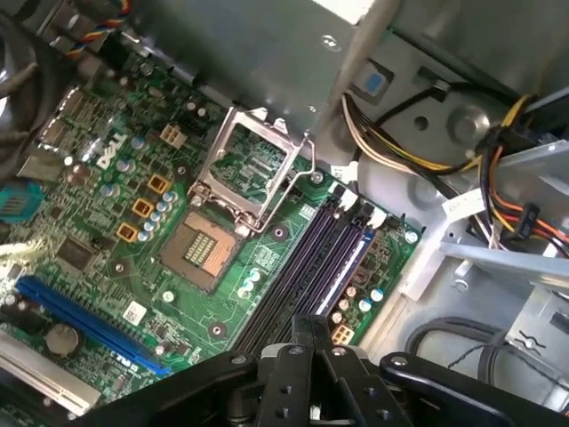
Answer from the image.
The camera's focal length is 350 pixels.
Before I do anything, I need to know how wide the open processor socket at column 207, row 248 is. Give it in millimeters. 40 millimetres
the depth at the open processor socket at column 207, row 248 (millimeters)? 229 millimetres
